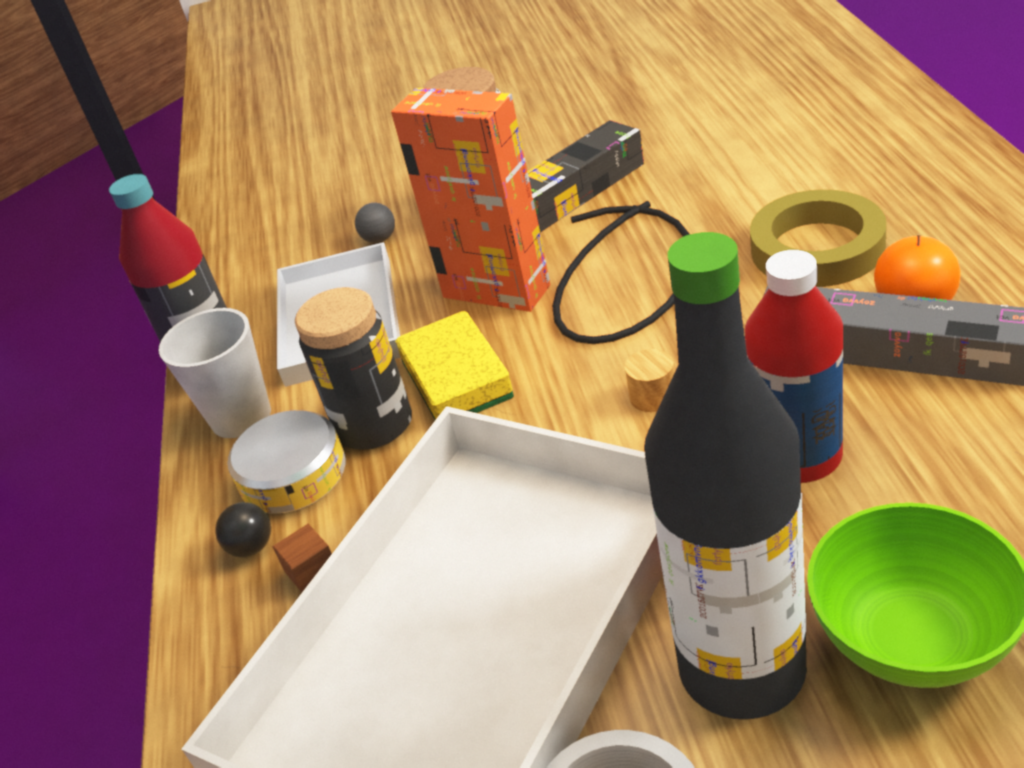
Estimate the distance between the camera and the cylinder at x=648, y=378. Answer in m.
0.841 meters
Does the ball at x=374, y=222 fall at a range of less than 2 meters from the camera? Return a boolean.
true
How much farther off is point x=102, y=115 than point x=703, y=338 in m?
2.194 meters
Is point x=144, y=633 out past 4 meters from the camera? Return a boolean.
false
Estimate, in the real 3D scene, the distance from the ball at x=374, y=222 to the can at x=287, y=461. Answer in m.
0.330 meters
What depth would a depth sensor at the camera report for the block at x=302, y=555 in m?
0.773 meters
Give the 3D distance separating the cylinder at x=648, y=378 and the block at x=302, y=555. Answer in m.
0.282 meters
